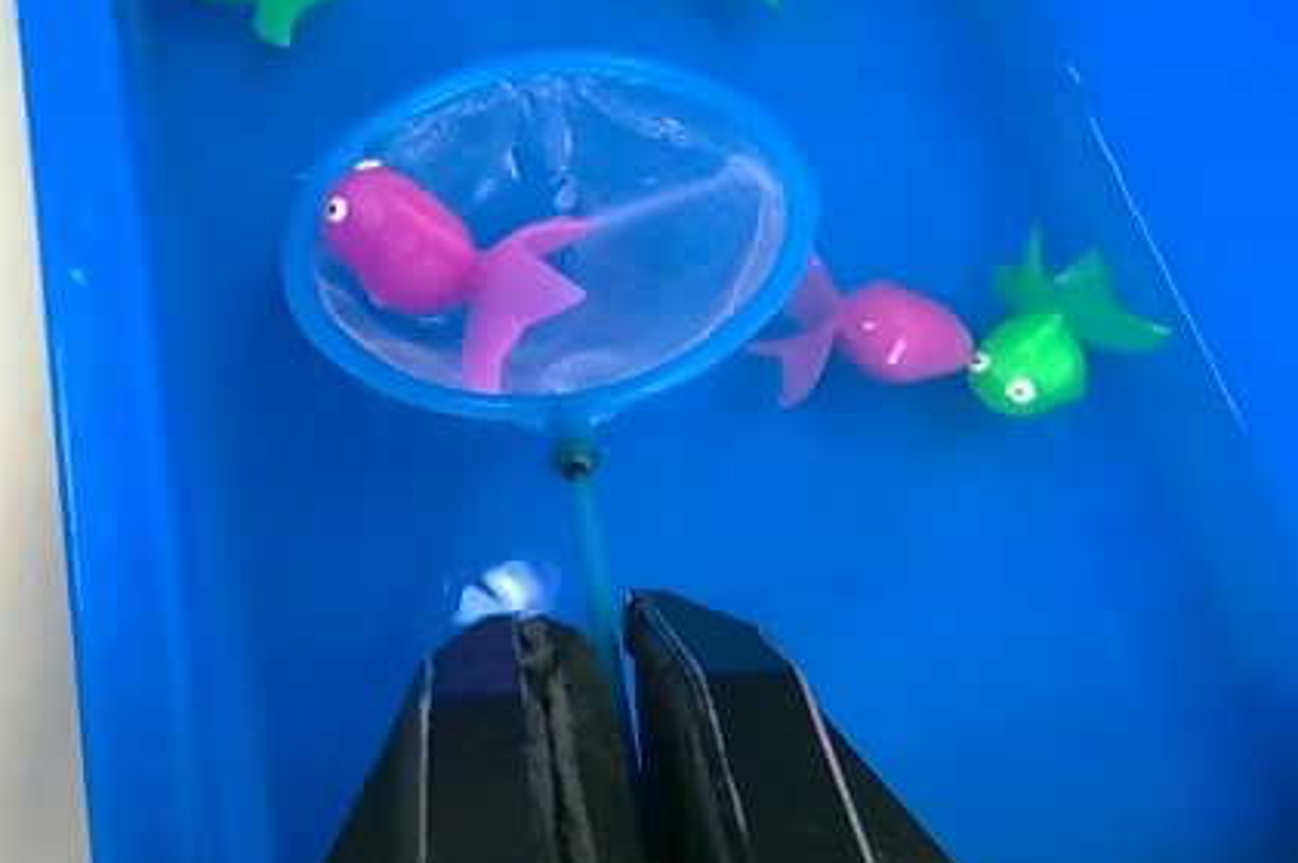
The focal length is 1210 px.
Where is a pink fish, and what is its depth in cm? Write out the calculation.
Location: (399, 238)
Opposite edges: (335, 251), (564, 313)
Size in pixels = sqrt((564 - 335)^2 + (313 - 251)^2) = 237 px
Real size: about 3.3 cm
Distance = focal length * real size / size in pixels = 1210 * 3.3 / 237 = 16.8 cm
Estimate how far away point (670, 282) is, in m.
0.169
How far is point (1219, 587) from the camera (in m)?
0.204
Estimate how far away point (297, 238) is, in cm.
16.7
